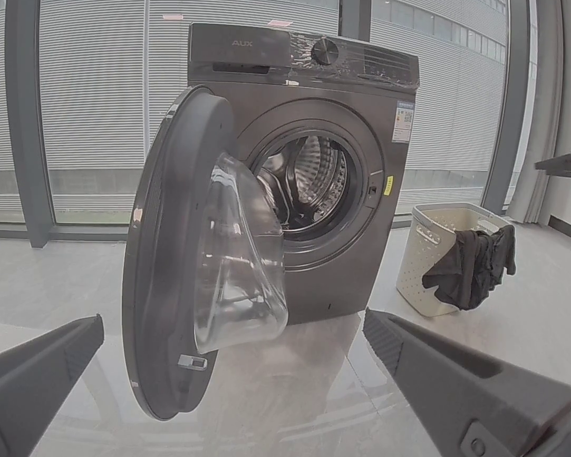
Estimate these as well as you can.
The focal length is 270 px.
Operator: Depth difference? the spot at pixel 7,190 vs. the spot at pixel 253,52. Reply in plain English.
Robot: That's about 17.1in.
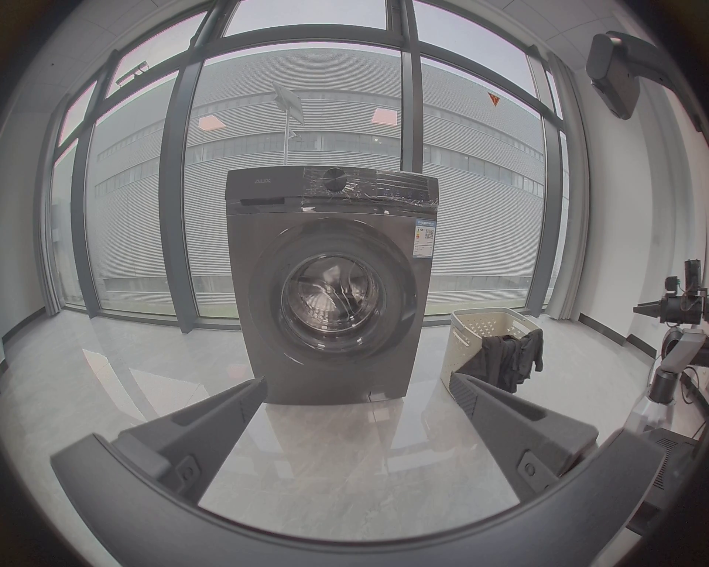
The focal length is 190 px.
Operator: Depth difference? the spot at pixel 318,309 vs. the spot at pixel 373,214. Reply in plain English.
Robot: That's about 4.4in.
